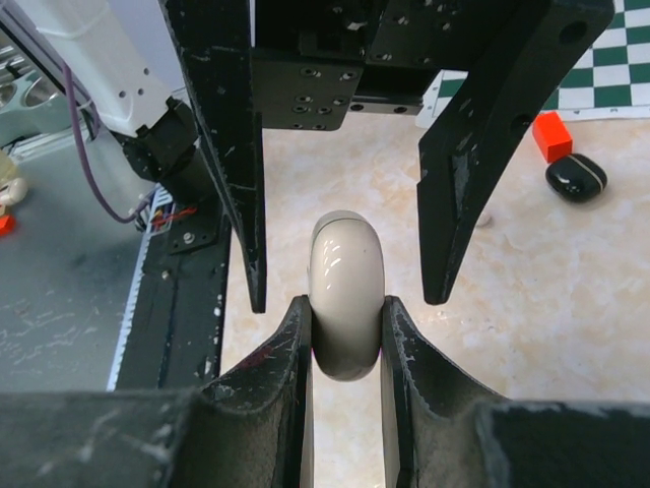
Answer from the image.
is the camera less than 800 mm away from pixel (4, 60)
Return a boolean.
False
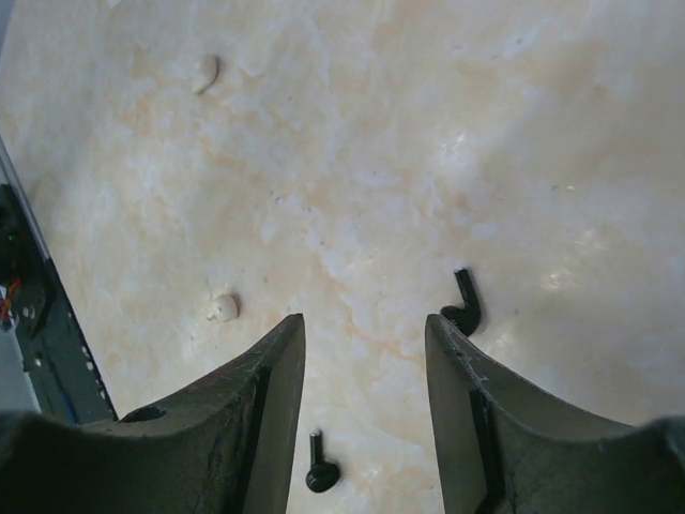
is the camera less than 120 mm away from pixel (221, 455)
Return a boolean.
True
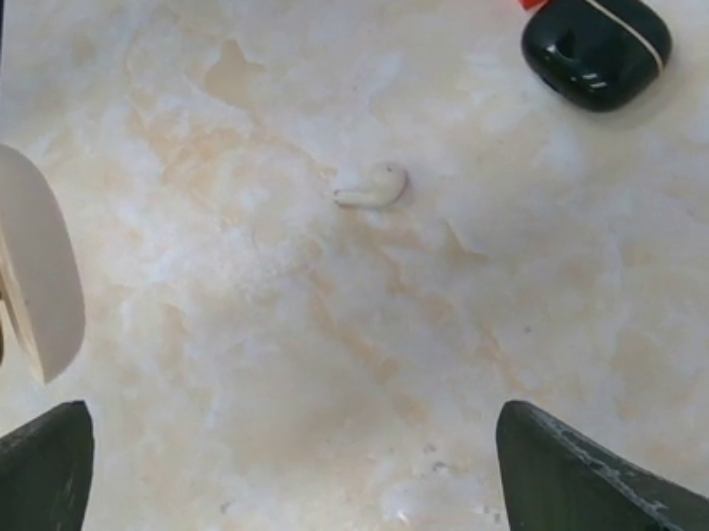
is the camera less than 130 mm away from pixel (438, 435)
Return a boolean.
False
